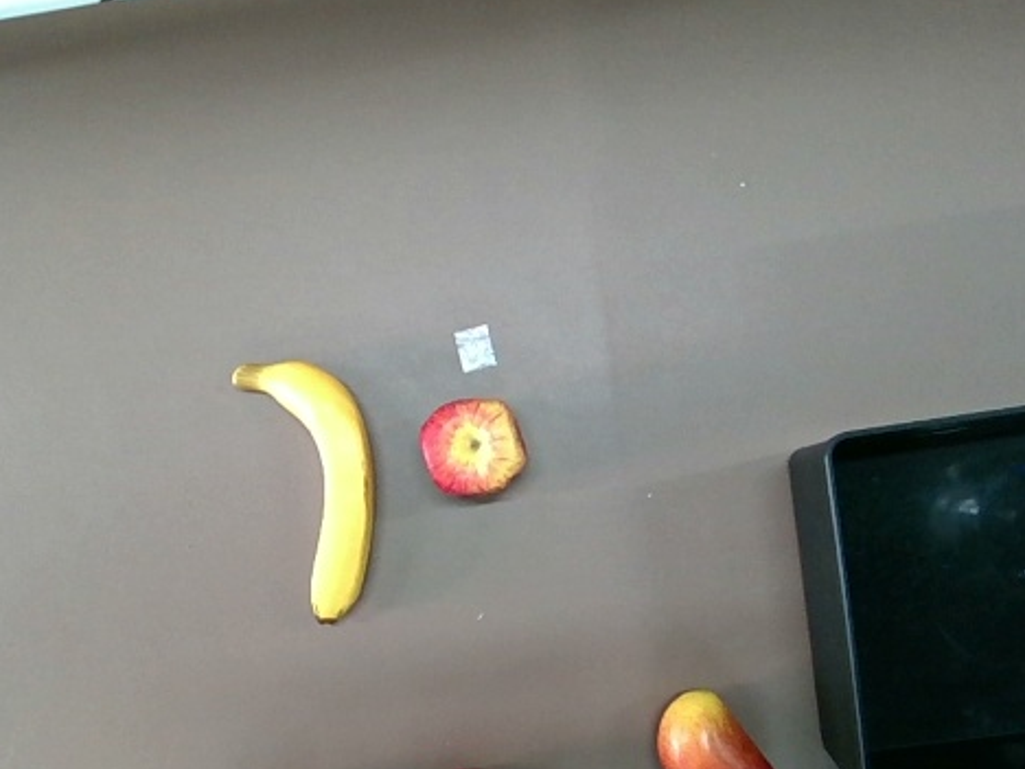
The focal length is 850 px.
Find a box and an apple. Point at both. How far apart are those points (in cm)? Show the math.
Box: at (973, 544), depth ≈ 58.3 cm
Apple: at (474, 445), depth ≈ 54.3 cm
Offset across the image ≈ 35.2 cm
Depth offset = 58.3 - 54.3 = 4.0 cm
Distance = sqrt(offset across the image^2 + depth offset^2) = sqrt(35.2^2 + 4.0^2) = 35.4 cm
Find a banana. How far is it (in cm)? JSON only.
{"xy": [303, 388], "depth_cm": 57.9}
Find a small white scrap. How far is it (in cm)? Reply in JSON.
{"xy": [474, 345], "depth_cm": 59.8}
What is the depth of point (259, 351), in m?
0.61
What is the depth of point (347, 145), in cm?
59.3
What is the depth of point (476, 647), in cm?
60.9
